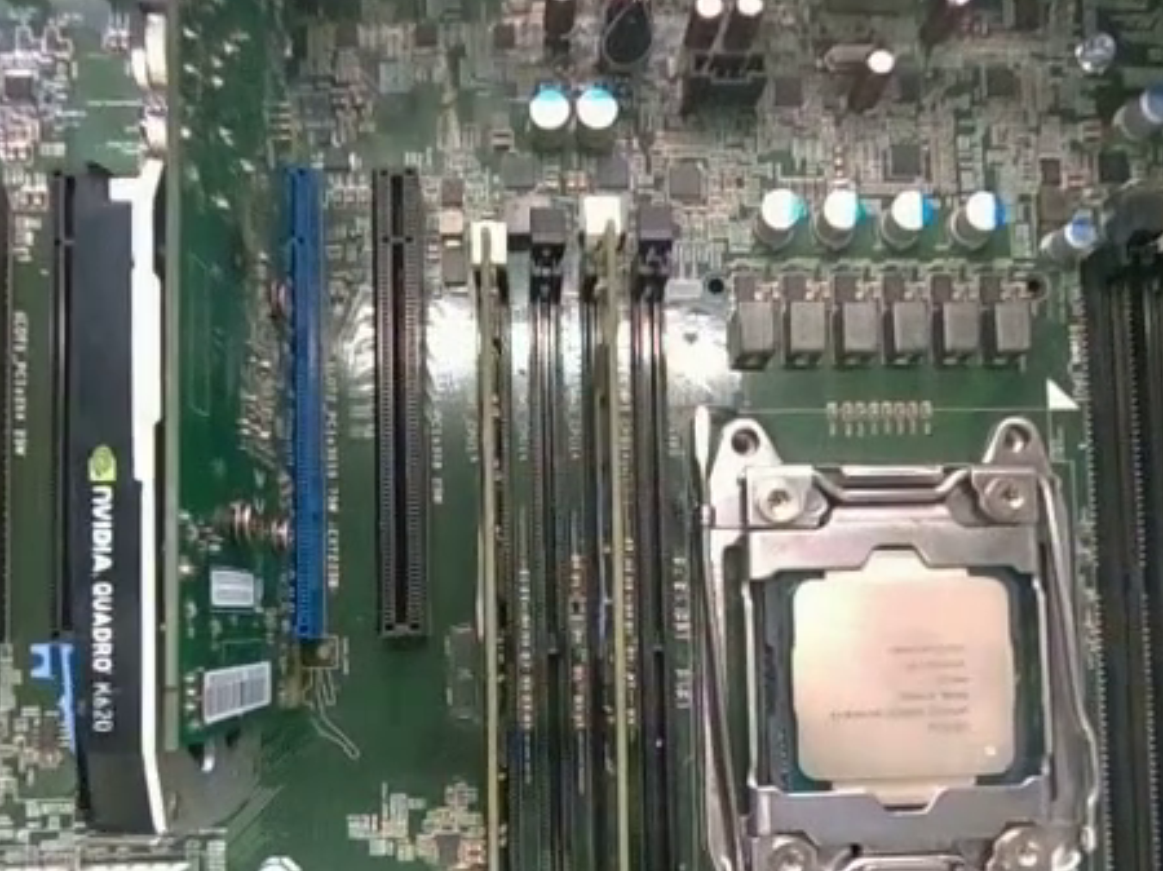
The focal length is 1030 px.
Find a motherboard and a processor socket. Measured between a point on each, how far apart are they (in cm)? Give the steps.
Motherboard: at (456, 458), depth ~ 20.2 cm
Processor socket: at (892, 704), depth ~ 19.7 cm
Gap in the image plane ~ 9.7 cm
Depth gap = 20.2 - 19.7 = 0.5 cm
Distance = sqrt(gap in the image plane**2 + depth gap**2) = sqrt(9.7**2 + 0.5**2) = 9.7 cm
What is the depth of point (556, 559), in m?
0.20
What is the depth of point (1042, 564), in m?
0.20
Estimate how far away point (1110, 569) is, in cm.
20.6
